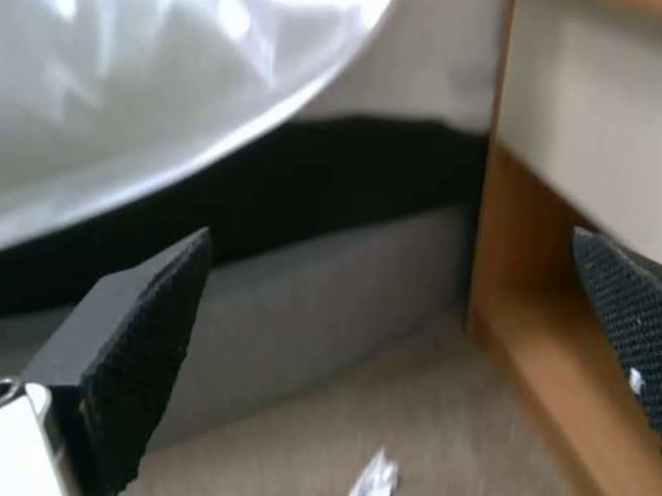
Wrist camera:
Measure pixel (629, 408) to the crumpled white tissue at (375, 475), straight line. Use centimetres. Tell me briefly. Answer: distance from pixel (629, 408) to the crumpled white tissue at (375, 475) is roughly 33.8 centimetres
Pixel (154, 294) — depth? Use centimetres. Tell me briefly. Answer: Pixel (154, 294) appears at a camera distance of 9.1 centimetres.
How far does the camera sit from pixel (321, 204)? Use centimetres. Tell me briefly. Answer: Pixel (321, 204) appears at a camera distance of 53.8 centimetres.
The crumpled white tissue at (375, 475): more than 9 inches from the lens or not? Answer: yep
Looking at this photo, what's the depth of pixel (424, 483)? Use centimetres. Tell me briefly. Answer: From the lens, pixel (424, 483) is about 52.9 centimetres away.
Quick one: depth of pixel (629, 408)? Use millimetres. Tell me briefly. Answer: Pixel (629, 408) sits 503 millimetres from the camera.
